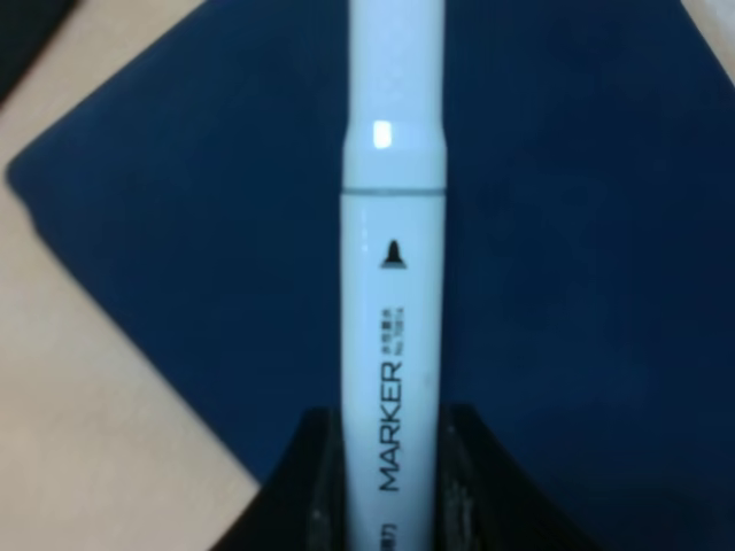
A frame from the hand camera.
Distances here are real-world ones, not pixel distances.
Q1. How distant is the spot at pixel (331, 386) from the spot at pixel (575, 326)?
A1. 65mm

Q2. What's the z-distance of the spot at pixel (331, 386) from the camera?
A2. 176mm

Q3. What depth would a depth sensor at the camera report for the spot at pixel (687, 328)?
A3. 187mm

Q4. How far is the spot at pixel (254, 192) from the spot at pixel (716, 377)?
A4. 131mm

Q5. From where this photo was taken, how far away is the spot at pixel (716, 377)?
A5. 189mm

Q6. Checking: how far is the spot at pixel (254, 192) from my camera right now?
A6. 168mm

Q7. How far back from the lens is the spot at pixel (177, 528)?
A7. 183mm

